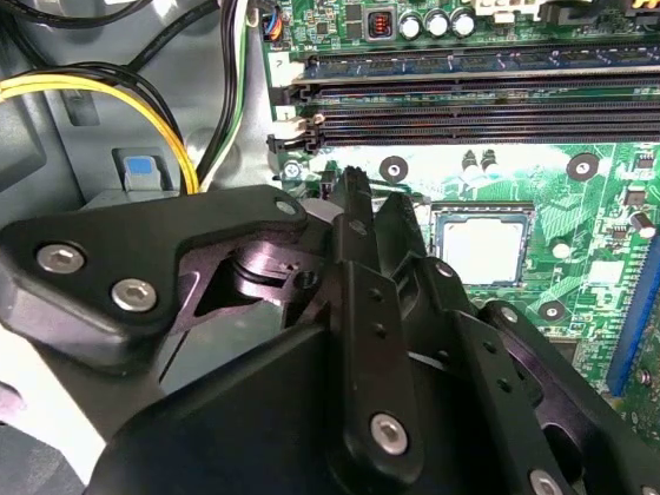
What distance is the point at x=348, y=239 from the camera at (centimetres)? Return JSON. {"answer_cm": 11.7}
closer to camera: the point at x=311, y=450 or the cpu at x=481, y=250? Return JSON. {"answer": "point at x=311, y=450"}
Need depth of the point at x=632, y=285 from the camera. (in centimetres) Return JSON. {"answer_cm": 21.0}
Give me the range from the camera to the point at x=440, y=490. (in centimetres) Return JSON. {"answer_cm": 6.8}
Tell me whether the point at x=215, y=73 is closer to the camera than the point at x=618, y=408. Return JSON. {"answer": true}
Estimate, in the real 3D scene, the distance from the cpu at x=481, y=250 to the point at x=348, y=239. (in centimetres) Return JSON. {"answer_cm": 10.8}
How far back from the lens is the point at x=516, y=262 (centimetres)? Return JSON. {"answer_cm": 20.7}
